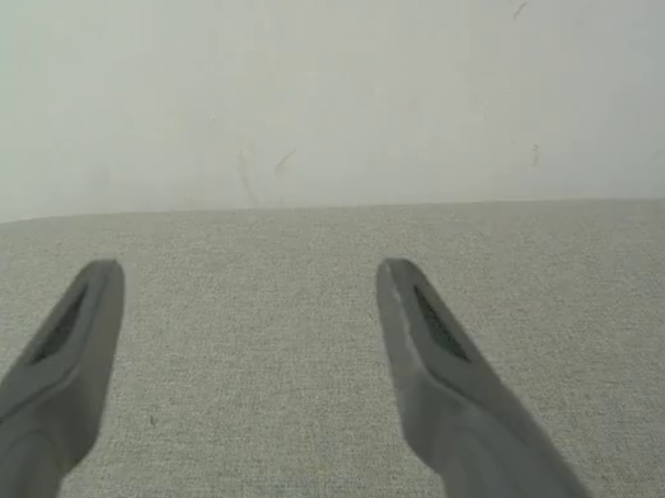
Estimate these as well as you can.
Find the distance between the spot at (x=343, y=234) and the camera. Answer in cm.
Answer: It's about 43.2 cm away.
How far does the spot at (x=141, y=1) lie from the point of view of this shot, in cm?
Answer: Its depth is about 50.9 cm.
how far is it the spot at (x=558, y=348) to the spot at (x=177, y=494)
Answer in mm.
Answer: It comes to 186 mm.
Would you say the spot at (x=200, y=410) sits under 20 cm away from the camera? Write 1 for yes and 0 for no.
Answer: 0
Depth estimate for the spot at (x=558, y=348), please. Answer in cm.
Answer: Around 31.4 cm.
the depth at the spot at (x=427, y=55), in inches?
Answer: The depth is 21.1 in.
